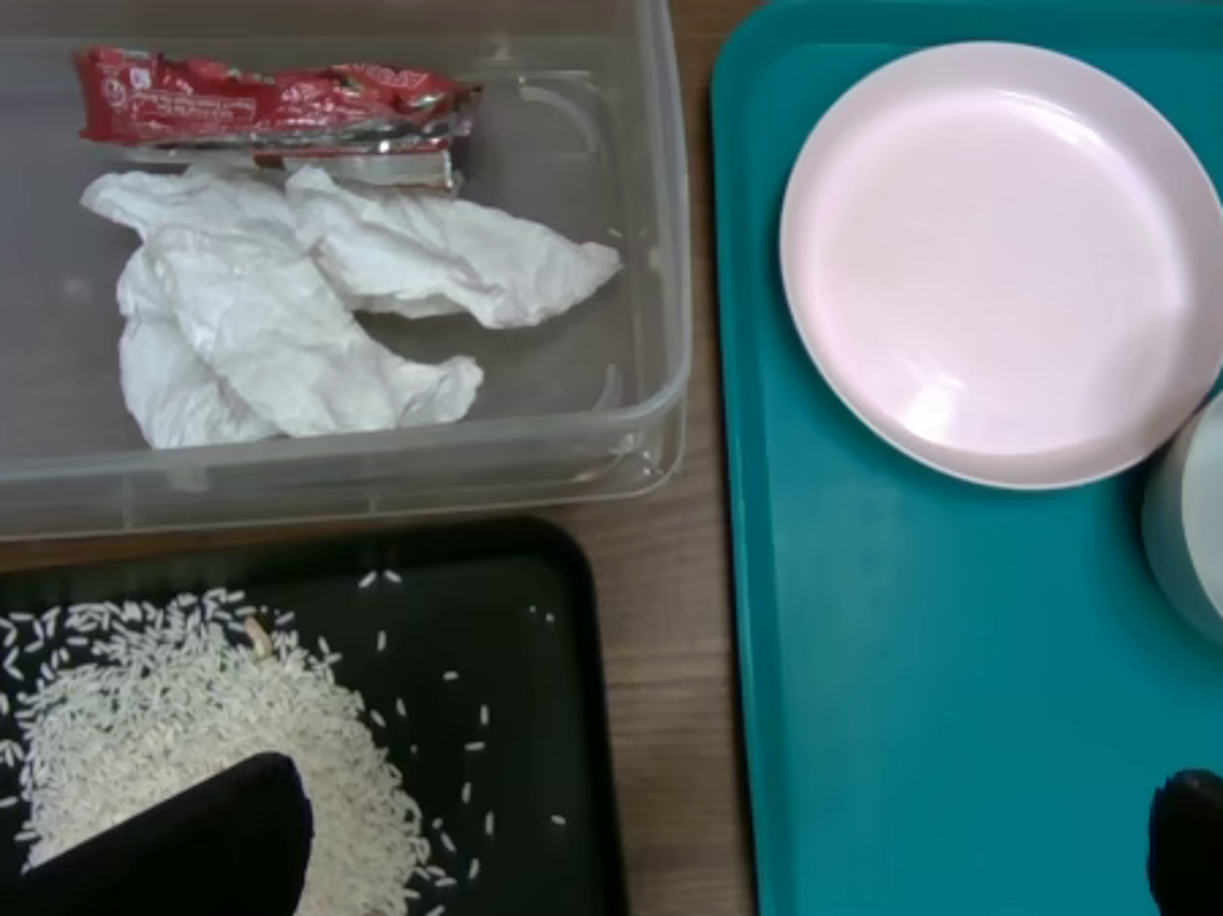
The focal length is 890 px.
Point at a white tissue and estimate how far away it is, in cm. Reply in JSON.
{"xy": [419, 254], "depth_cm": 29.7}
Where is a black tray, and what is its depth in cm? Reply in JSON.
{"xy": [487, 612], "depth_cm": 32.4}
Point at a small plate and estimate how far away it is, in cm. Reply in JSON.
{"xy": [1012, 273], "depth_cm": 36.8}
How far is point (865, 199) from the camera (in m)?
0.364
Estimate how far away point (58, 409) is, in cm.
31.7
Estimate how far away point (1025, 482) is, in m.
0.337
